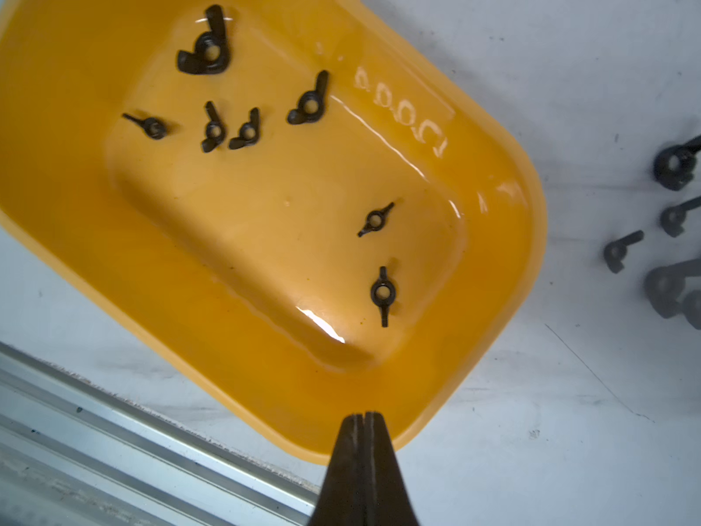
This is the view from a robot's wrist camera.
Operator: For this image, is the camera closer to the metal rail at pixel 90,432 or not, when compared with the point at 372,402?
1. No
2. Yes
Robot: 1
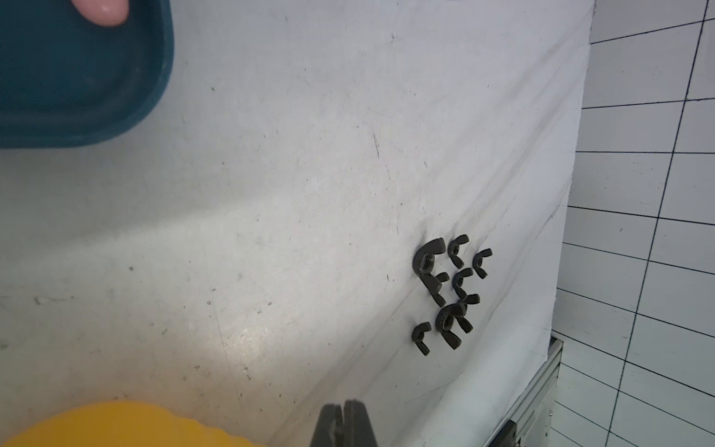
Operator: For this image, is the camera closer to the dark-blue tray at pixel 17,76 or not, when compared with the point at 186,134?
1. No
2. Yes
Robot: 2
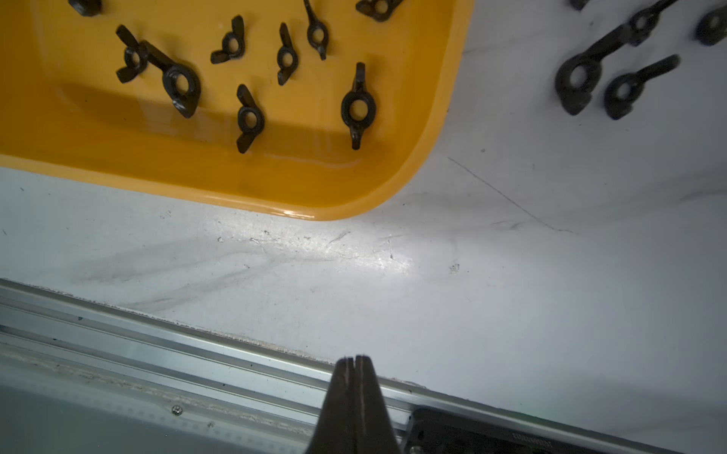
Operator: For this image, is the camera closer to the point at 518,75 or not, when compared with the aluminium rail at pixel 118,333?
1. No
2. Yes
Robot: 2
